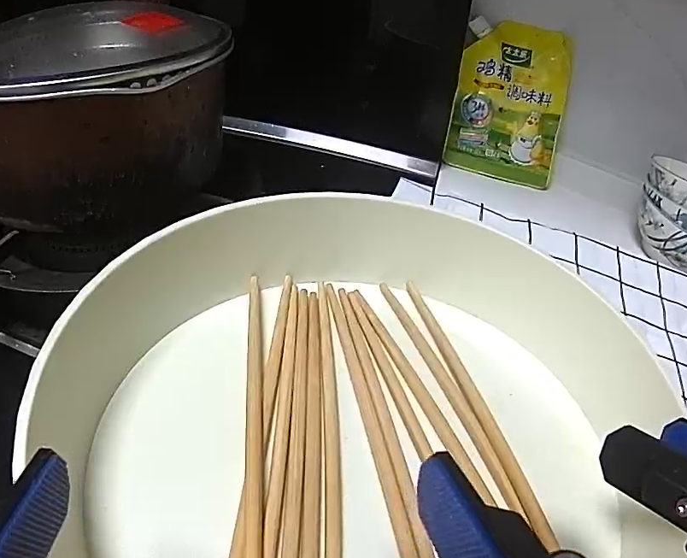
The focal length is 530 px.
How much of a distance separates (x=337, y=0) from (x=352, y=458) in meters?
0.421

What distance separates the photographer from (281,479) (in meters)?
0.205

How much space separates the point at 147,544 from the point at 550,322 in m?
0.240

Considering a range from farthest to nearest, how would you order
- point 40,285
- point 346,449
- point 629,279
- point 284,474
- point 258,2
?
point 258,2, point 629,279, point 40,285, point 346,449, point 284,474

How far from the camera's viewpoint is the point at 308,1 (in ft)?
1.528

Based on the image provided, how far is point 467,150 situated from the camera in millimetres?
550

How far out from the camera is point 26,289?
252mm

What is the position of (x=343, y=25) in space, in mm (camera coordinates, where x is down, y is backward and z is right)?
(-249, -473, 8)

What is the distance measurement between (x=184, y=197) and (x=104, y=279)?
4.26 inches

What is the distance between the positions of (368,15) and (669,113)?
355 mm

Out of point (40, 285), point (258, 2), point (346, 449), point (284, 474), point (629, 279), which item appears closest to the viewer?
point (284, 474)

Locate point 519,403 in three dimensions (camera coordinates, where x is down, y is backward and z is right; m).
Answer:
(0.065, -0.270, 0.098)

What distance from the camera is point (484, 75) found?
51.9cm

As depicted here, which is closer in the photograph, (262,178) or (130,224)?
(130,224)

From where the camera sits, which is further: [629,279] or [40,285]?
[629,279]

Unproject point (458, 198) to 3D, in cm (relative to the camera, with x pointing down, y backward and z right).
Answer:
(-7.3, -46.7, 10.6)

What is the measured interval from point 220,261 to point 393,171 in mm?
299

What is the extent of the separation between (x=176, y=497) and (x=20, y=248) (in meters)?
0.178

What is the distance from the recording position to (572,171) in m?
0.564

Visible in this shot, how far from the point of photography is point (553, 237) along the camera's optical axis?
0.444 meters

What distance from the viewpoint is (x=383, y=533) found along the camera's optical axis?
19.9cm

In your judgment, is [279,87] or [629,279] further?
[279,87]

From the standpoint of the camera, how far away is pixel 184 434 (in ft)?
0.719
